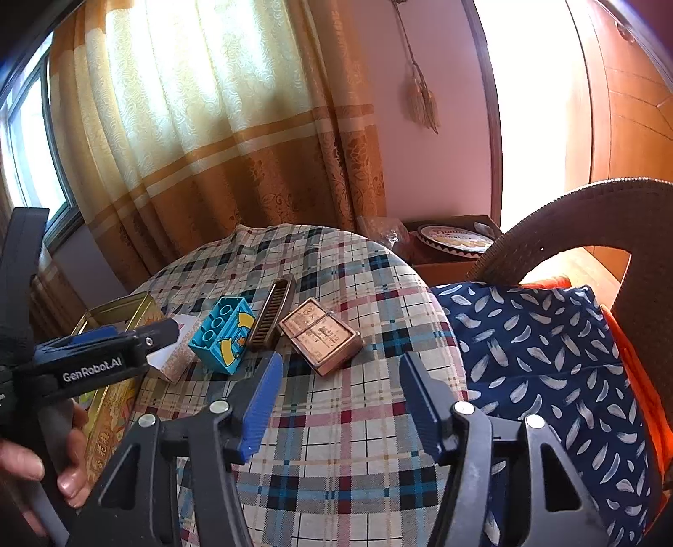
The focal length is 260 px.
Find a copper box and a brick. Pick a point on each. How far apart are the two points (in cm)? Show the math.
Copper box: pixel (321, 336), depth ~ 19.8 cm
Brick: pixel (223, 332), depth ~ 19.9 cm
Difference in the image plane ~ 8.4 cm
Depth difference = 19.9 - 19.8 = 0.1 cm
Total distance = sqrt(difference in the image plane**2 + depth difference**2) = sqrt(8.4**2 + 0.1**2) = 8.4 cm
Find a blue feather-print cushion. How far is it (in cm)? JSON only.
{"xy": [547, 357], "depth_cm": 20.1}
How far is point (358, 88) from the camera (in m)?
0.45
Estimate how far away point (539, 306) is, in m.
0.25
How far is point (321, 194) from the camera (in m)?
0.65
